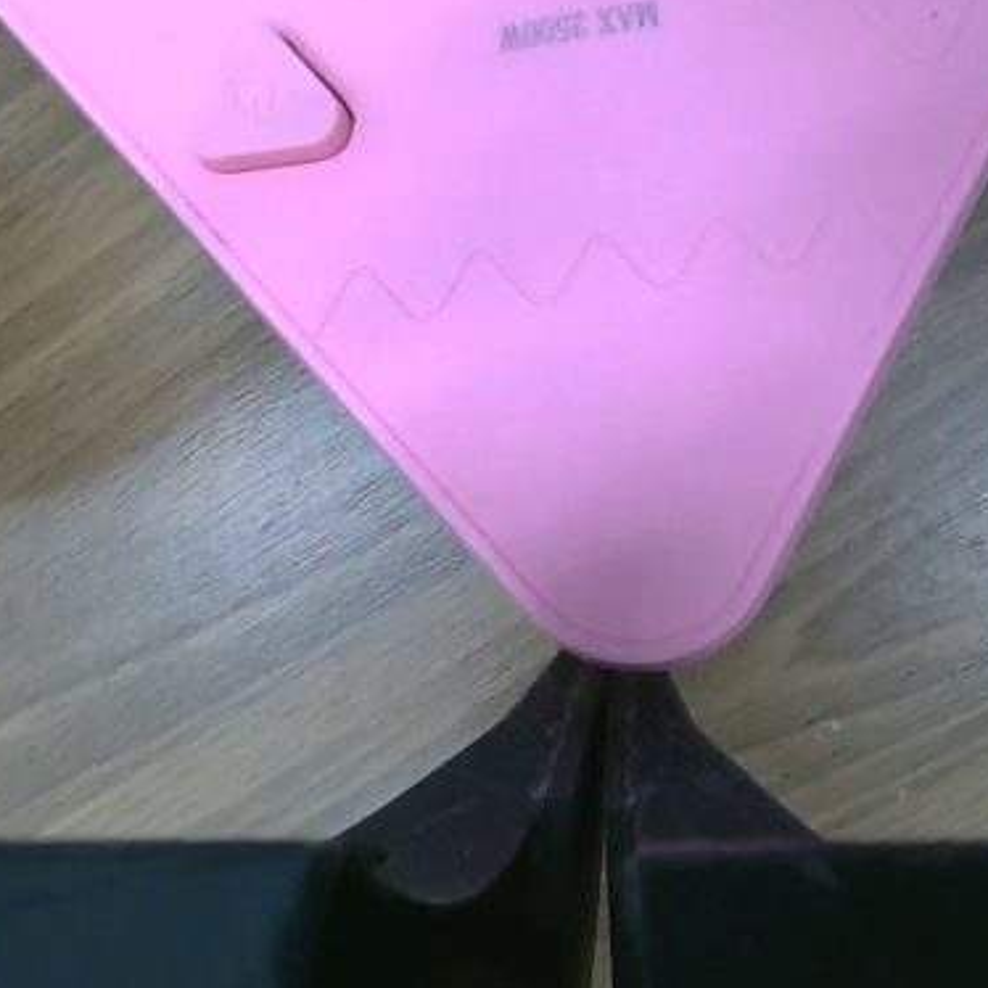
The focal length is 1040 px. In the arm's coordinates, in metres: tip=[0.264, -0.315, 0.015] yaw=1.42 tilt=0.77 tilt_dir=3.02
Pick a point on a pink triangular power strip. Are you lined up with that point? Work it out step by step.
Pink triangular power strip: pixel (598, 188)
Where the gripper would land if it went straight down: (609, 658)
Offset right in the image ≈ 0.004 m
Offset up in the image ≈ 0.056 m
Image right, in the arm's axes = (cos(yaw), sin(yaw)) = (cos(1.42), sin(1.42)) = (0.150, 0.989)
Image up, in the arm's axes = (-sin(yaw), cos(yaw)) = (-0.989, 0.150)
Move = offset right × image right + offset up × image up = 0.004 × (0.150, 0.989) + 0.056 × (-0.989, 0.150) = (-0.055, 0.012) m
Target = tip + move = (0.264, -0.315) + (-0.055, 0.012) = (0.209, -0.303) m
Distance to move = √((-0.055)² + 0.012²) = 0.056 m
Lined up (within 0.02 m)? 0.056 ≥ 0.02, so no
